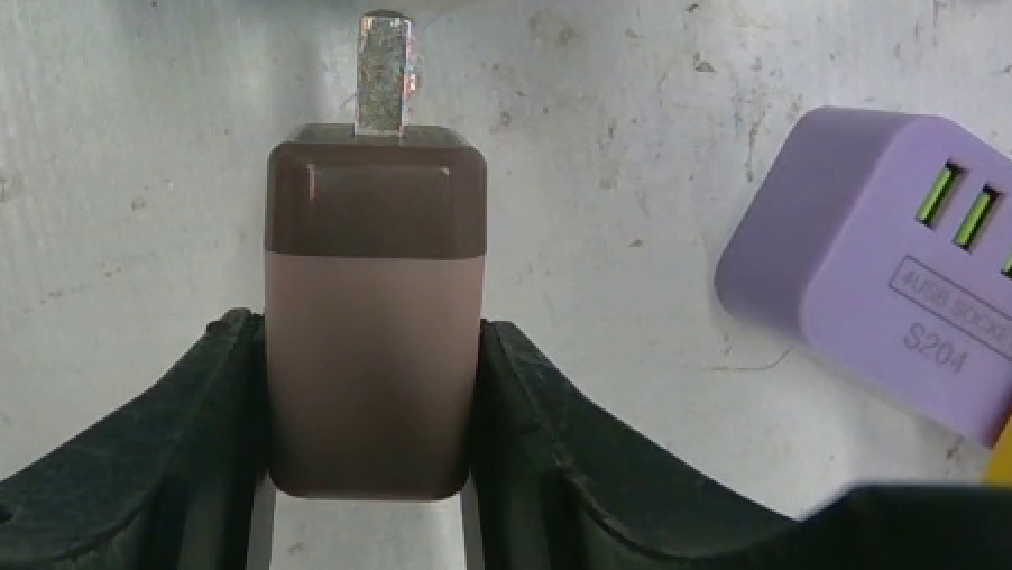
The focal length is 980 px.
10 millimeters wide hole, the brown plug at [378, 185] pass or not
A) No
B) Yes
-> A
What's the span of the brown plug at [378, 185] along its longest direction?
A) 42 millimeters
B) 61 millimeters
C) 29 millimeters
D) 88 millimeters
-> B
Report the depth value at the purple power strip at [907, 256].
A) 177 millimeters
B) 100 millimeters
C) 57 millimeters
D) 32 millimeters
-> A
